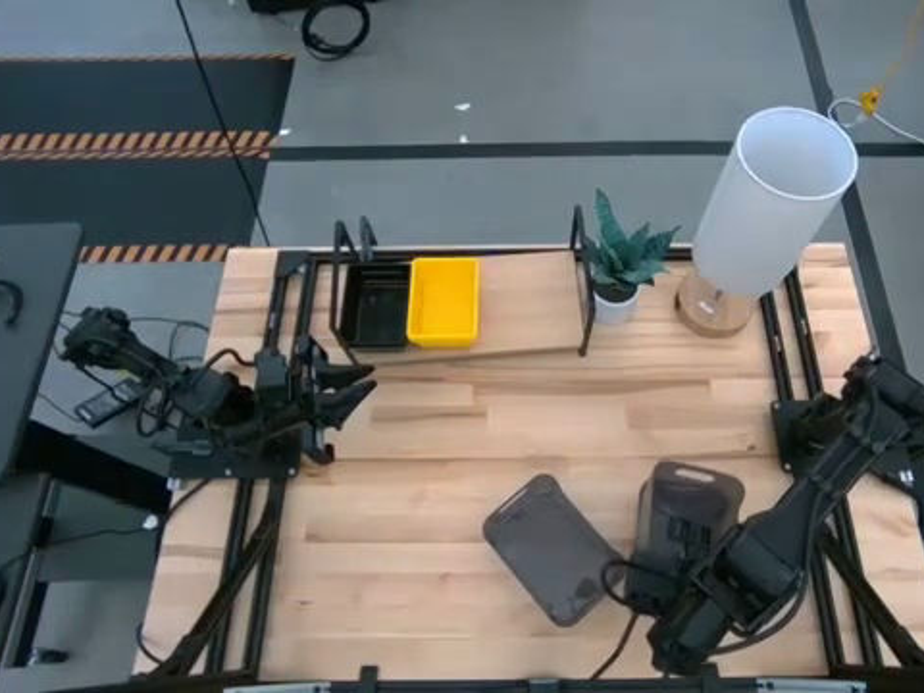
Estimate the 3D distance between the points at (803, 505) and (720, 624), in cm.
14.2
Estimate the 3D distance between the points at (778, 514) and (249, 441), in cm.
63.8
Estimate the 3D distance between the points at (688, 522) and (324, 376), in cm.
50.2
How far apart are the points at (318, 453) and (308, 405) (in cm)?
6.8
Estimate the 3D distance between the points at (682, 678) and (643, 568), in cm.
12.2
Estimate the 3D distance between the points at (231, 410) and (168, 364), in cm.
16.2
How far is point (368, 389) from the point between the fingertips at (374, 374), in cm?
2.2
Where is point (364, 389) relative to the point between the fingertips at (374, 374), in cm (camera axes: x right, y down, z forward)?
-0.9, 1.9, -1.3
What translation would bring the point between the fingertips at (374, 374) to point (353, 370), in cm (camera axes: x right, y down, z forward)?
-2.9, -0.5, 0.4
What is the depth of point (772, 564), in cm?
56.8
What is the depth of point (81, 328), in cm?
88.5
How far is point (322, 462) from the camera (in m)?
0.76
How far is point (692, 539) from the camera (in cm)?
75.2
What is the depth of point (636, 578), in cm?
69.7
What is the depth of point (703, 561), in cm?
60.3
